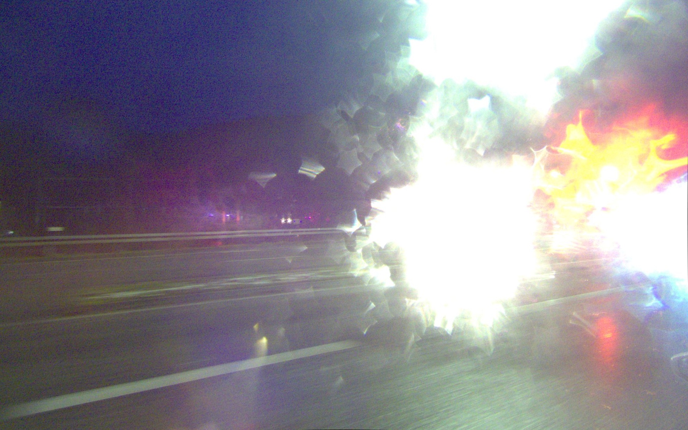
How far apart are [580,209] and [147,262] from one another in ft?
158

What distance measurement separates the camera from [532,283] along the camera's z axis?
24.6 ft

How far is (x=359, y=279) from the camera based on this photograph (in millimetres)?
7977

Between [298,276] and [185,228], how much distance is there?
518 inches

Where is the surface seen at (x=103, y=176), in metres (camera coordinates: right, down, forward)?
(-39.14, -6.39, 56.65)

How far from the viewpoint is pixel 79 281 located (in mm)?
7416

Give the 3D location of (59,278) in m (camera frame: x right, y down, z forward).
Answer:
(-6.44, 1.32, 7.92)

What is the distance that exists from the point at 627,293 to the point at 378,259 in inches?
222

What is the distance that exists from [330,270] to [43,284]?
5936 mm

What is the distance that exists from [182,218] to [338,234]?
29.2ft

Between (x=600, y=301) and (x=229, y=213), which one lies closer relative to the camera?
(x=600, y=301)

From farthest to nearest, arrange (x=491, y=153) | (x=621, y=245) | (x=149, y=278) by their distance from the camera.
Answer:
(x=621, y=245) > (x=491, y=153) > (x=149, y=278)

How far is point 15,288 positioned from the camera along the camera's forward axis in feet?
22.5

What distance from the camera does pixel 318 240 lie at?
19163 mm

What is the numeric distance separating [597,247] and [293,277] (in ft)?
43.3

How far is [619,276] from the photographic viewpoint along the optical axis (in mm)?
8495

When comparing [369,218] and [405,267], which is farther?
[369,218]

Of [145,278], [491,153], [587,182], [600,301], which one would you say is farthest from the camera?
[587,182]

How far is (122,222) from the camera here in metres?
18.8

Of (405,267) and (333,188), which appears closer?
(405,267)

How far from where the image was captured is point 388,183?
83.9 feet

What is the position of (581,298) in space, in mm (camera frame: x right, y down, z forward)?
(4293, 1425, 6465)

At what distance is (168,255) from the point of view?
12213 mm
